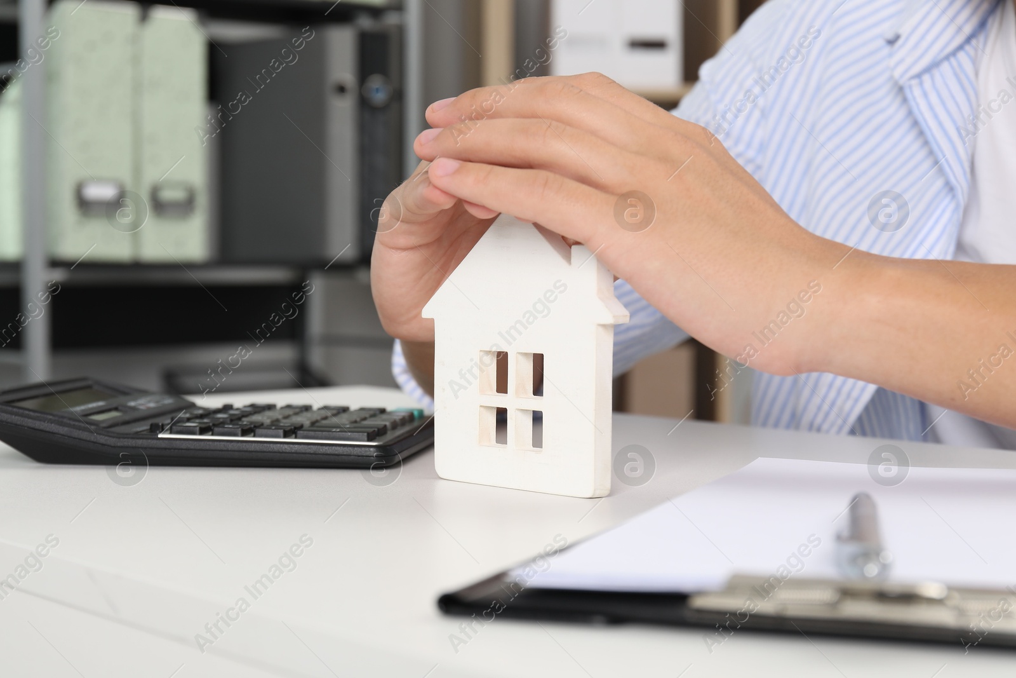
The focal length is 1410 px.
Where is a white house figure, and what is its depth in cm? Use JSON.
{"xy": [524, 365], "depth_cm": 67.3}
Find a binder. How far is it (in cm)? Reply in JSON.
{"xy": [171, 137], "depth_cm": 165.7}
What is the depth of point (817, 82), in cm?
109.7
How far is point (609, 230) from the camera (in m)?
0.66
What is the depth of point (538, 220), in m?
0.66
